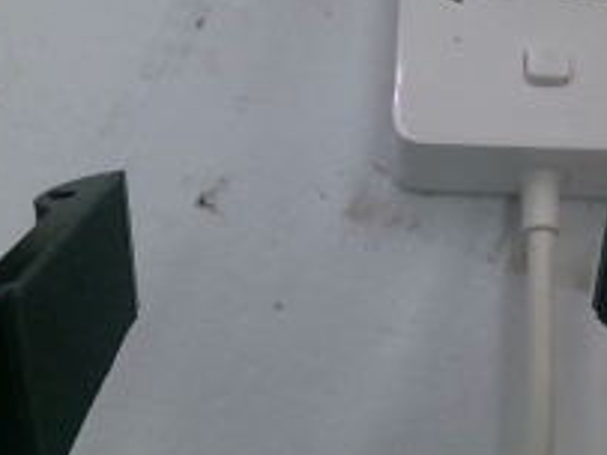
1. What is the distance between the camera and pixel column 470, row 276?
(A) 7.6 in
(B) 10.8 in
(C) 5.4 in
A
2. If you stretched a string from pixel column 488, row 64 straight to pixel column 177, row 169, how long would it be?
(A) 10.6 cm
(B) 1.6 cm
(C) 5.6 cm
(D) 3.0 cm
A
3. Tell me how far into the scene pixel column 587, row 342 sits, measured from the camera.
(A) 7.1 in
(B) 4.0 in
A
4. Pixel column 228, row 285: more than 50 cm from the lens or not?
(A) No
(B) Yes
A
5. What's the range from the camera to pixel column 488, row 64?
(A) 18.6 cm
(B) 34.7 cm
A
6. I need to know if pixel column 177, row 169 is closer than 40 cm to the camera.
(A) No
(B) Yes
B
